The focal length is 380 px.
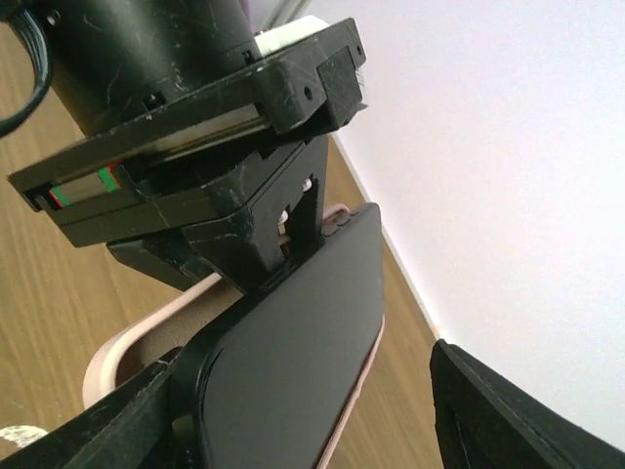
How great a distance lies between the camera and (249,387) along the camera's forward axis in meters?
0.09

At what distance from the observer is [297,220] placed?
14.5 centimetres

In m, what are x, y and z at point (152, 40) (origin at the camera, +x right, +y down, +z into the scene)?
(-0.037, -0.045, 0.086)

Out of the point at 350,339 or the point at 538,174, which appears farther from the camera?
the point at 538,174

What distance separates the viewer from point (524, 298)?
456 millimetres

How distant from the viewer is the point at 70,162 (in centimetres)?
9.9

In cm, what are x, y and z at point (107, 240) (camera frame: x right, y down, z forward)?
(-6.2, 0.1, 11.4)

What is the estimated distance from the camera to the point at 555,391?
0.45 meters

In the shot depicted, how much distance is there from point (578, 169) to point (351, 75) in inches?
15.60

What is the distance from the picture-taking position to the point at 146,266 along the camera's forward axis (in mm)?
119

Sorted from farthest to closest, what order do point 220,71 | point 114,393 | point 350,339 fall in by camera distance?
point 350,339
point 220,71
point 114,393

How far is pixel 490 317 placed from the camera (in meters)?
0.49

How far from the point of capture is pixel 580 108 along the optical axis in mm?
385

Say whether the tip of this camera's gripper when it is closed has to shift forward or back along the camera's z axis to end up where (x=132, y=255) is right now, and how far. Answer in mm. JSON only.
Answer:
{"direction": "forward", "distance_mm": 20}

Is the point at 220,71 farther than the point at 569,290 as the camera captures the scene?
No

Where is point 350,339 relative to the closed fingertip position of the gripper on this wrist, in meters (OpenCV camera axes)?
(0.014, 0.009, 0.058)

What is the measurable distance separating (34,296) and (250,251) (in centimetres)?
24.3

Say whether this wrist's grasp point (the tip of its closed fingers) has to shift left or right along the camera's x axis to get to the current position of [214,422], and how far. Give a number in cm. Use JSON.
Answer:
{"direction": "left", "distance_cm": 2.0}

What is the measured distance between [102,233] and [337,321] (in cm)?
8.3

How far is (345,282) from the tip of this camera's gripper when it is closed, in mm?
57

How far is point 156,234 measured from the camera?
0.370 feet

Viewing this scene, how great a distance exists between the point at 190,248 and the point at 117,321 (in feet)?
0.69

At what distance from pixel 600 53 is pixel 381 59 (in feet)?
0.85

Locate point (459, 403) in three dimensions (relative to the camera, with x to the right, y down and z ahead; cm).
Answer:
(3.0, 3.4, 7.7)

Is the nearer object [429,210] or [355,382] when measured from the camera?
[355,382]

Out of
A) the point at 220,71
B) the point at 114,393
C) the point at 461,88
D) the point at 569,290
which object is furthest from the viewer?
the point at 461,88

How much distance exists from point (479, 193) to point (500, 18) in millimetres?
197
